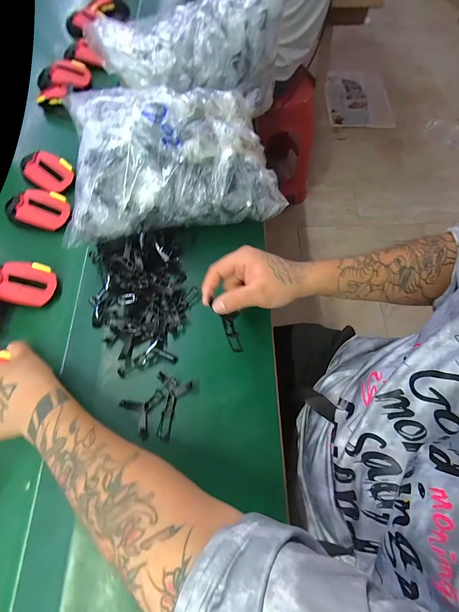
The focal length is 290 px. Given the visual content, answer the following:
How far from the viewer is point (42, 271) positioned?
0.438 metres

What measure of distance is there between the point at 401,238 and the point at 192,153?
4.102ft

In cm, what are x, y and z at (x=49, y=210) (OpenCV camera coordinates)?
(-29.8, -15.9, 48.0)

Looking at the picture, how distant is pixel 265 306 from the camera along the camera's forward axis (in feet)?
1.161

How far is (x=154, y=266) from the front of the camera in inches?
17.45

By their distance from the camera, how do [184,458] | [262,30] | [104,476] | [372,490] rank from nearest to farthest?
[104,476]
[372,490]
[184,458]
[262,30]

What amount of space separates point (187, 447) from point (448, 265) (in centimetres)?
40.2

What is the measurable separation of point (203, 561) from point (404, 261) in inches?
15.10

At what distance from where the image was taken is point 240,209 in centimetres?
45.0

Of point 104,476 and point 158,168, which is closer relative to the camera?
point 104,476

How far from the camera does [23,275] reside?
1.405ft

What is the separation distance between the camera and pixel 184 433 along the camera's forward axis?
375 millimetres

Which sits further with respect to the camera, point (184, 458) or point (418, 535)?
point (184, 458)

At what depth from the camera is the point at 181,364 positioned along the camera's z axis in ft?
1.357

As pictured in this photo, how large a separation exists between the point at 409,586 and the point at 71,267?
0.543m

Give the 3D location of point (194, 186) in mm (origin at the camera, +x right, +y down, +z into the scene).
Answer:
(-48, -168, 405)

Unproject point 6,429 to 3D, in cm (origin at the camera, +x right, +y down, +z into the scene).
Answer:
(-25.2, 13.9, 32.6)

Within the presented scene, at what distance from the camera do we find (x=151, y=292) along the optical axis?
1.411 feet

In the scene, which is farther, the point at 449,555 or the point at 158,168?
the point at 158,168

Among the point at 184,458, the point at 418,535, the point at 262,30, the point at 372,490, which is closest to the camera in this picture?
the point at 418,535

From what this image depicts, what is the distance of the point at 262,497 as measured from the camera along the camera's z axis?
0.339 meters

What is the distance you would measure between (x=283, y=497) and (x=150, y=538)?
0.591ft

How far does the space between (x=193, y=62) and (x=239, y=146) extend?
0.174m
